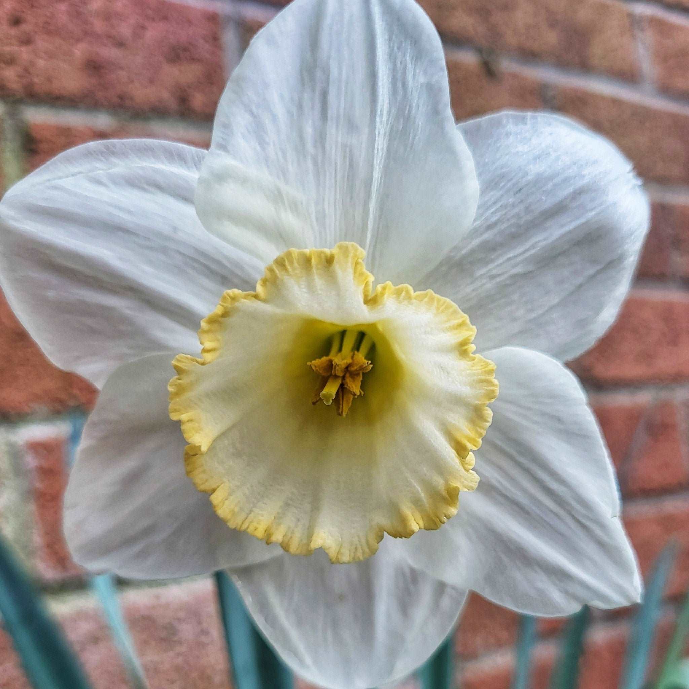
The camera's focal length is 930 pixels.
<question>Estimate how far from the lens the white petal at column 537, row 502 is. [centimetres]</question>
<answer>13.5 cm</answer>
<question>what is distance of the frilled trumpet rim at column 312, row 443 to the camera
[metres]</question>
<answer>0.140 m</answer>
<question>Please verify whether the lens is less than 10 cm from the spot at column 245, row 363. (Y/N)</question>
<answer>N</answer>
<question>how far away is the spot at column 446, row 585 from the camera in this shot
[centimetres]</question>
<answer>14.1 cm</answer>
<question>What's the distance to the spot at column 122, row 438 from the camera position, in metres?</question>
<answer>0.129 m</answer>
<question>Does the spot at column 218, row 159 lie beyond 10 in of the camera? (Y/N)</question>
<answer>N</answer>
